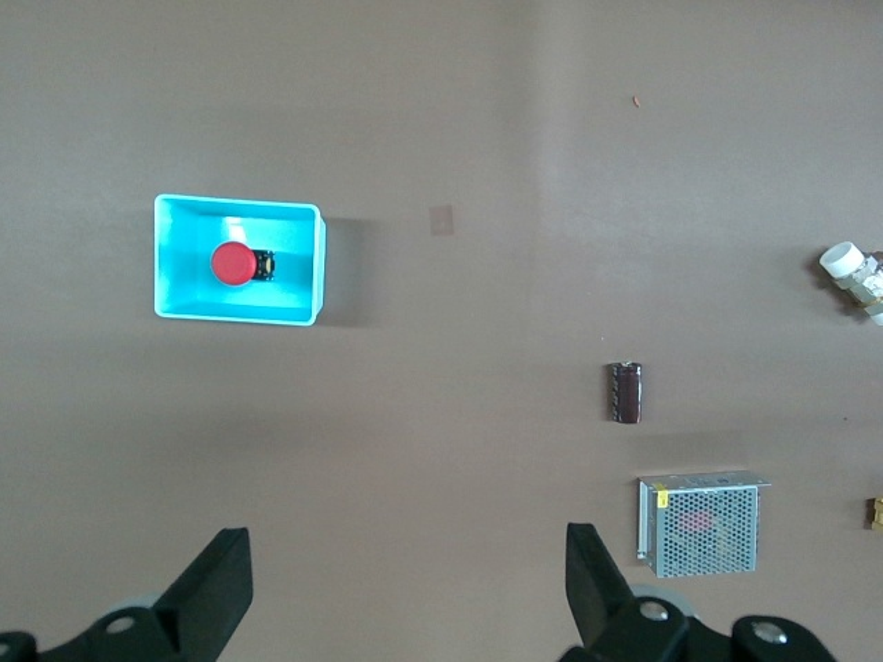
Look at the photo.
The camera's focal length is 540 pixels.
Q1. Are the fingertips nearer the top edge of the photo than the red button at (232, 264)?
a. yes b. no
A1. b. no

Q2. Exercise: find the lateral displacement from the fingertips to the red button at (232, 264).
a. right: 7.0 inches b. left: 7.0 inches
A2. b. left: 7.0 inches

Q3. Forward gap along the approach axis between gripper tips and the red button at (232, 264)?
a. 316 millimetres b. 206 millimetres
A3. a. 316 millimetres

